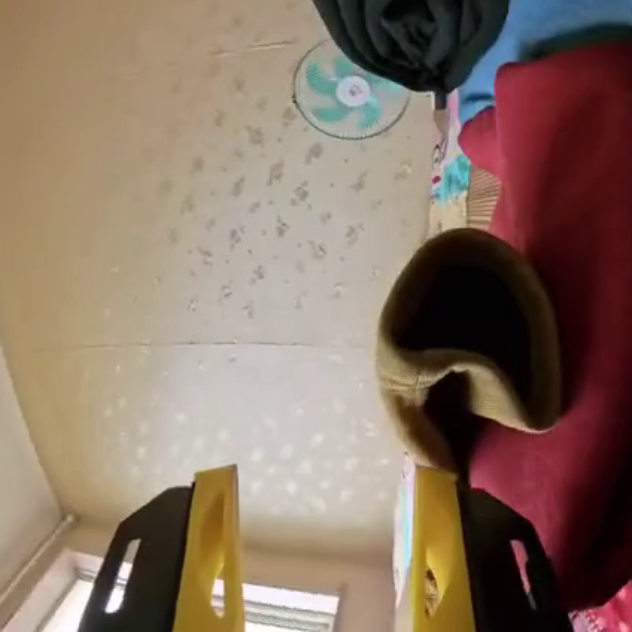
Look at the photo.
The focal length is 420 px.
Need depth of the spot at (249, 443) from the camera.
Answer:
Depth: 7.0 ft.
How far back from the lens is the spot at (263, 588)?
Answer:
Depth: 6.8 ft.
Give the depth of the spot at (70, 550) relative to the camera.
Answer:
The camera is 7.4 ft from the spot at (70, 550).
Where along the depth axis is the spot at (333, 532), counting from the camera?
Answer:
Around 7.2 ft.
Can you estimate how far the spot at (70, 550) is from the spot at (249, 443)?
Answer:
Roughly 5.3 ft in a straight line.
